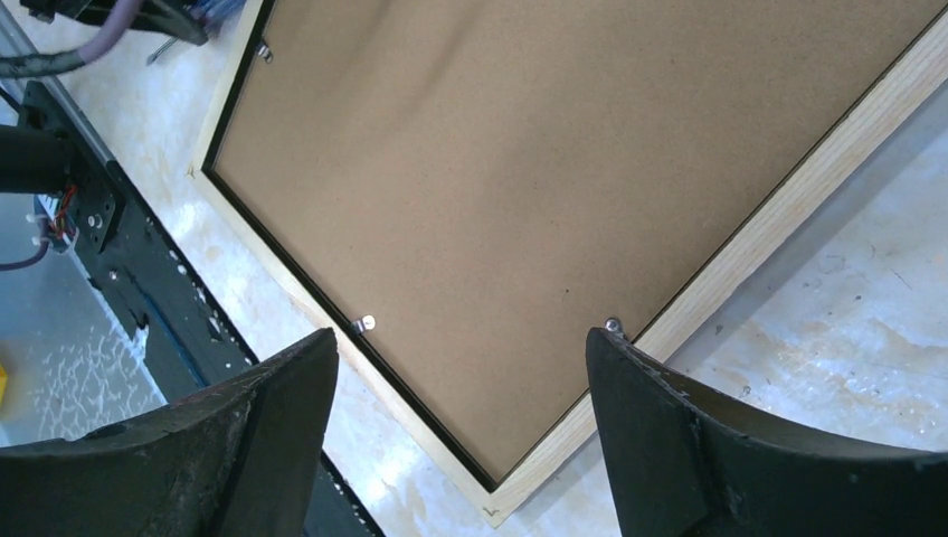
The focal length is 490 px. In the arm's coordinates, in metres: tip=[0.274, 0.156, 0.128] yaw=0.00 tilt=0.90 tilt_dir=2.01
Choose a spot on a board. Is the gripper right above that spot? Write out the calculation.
Board: at (528, 168)
Where the gripper would land: (563, 298)
Gap right in the picture ≈ -0.019 m
Gap up in the picture ≈ 0.065 m
Picture right, in the arm's axes = (cos(yaw), sin(yaw)) = (cos(0.00), sin(0.00)) = (1.000, 0.000)
Picture up, in the arm's axes = (-sin(yaw), cos(yaw)) = (0.000, 1.000)
Move = gap right · picture right + gap up · picture up = -0.019 · (1.000, 0.000) + 0.065 · (0.000, 1.000) = (-0.019, 0.065) m
Target = tip + move = (0.274, 0.156) + (-0.019, 0.065) = (0.255, 0.221) m
Length of the move = √((-0.019)² + 0.065²) = 0.068 m
Lined up (within 0.02 m)? 0.068 ≥ 0.02, so no
